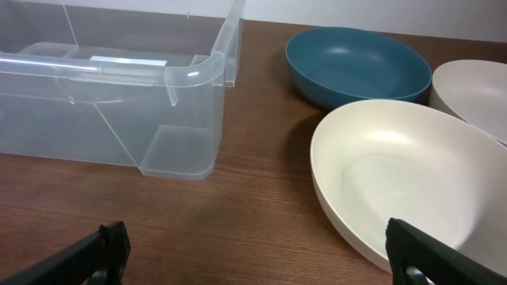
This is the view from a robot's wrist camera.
**Question:** Before grasping the blue bowl located at <352, 66>, what lateral and vertical alignment move is needed?
A: right 169 mm, then up 8 mm B: left 169 mm, then up 8 mm
**Answer:** A

**Question:** In this picture, how far from the camera is the blue bowl located at <352, 66>?
A: 694 mm B: 1798 mm C: 431 mm D: 1117 mm
**Answer:** C

**Question:** Would you say the white bowl located at <409, 165> is less than 100 mm from the gripper's fingertips?
A: No B: Yes
**Answer:** A

